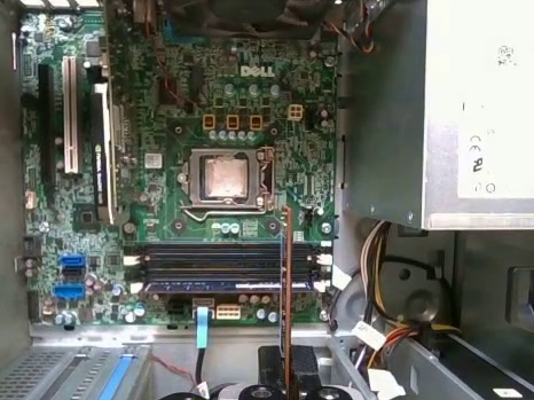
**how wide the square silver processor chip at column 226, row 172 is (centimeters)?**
About 3.4 centimeters, judging by the image.

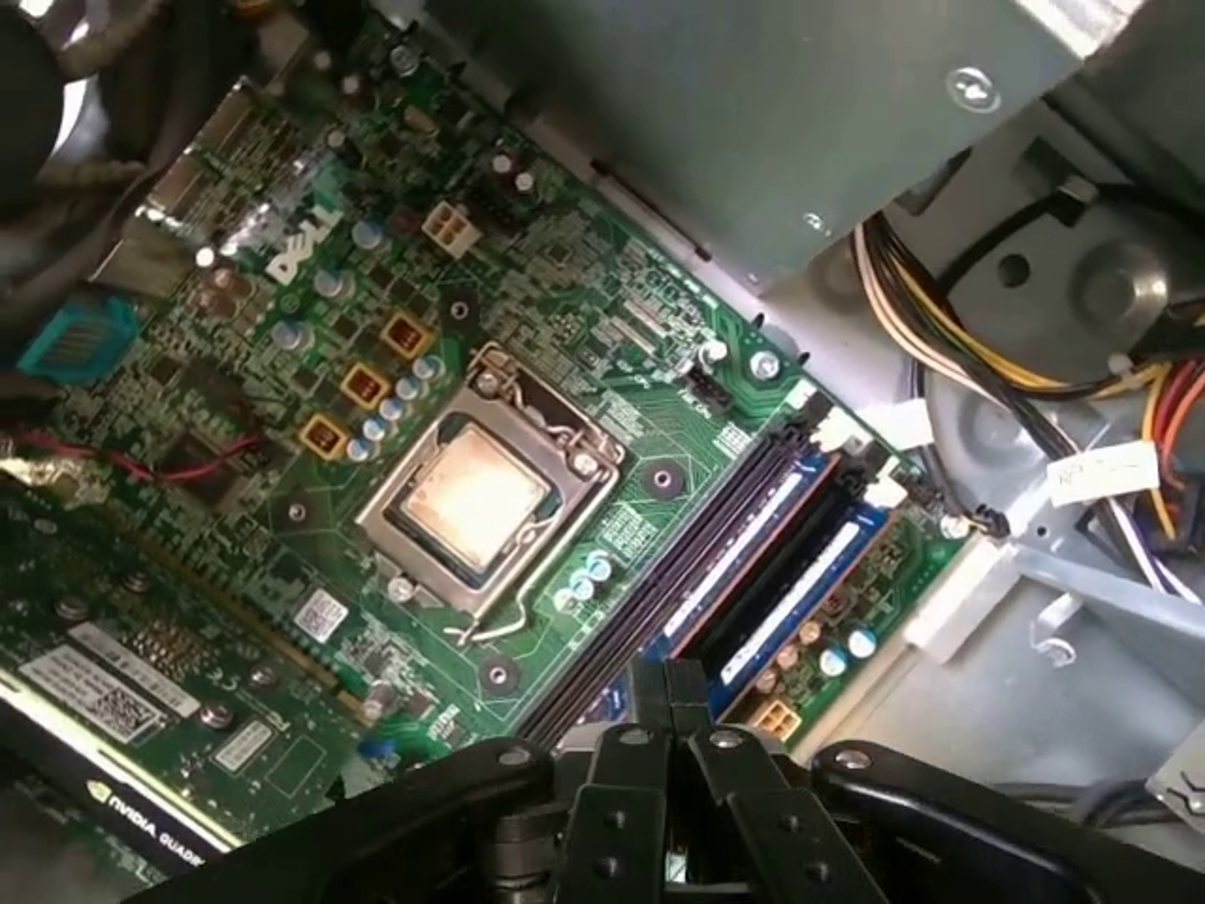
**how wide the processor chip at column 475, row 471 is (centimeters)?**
About 3.1 centimeters, judging by the image.

